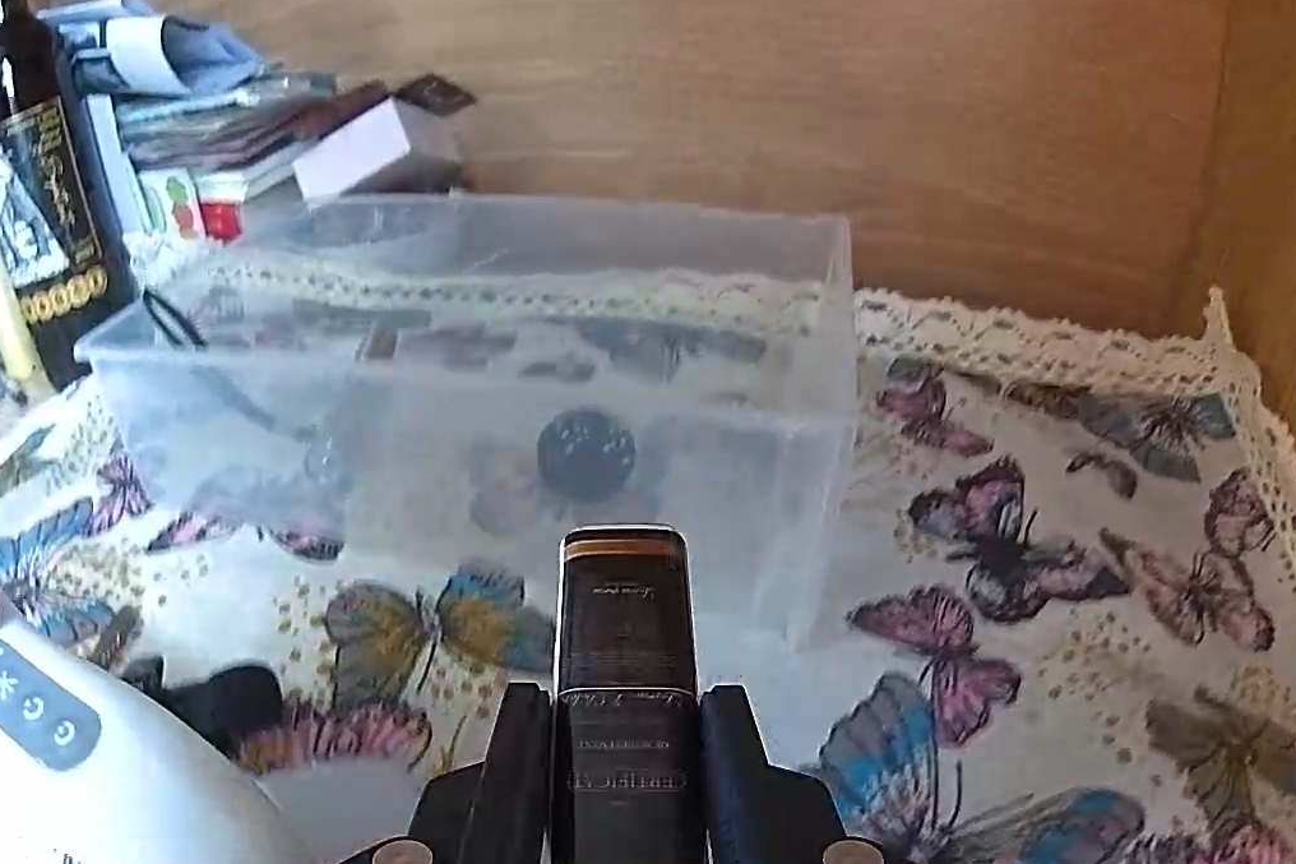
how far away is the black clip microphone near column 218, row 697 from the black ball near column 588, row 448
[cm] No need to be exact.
12 centimetres

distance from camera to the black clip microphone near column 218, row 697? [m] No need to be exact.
0.19 metres

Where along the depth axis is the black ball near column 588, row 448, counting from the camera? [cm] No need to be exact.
20 centimetres

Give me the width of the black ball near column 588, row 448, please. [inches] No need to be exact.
1 inch

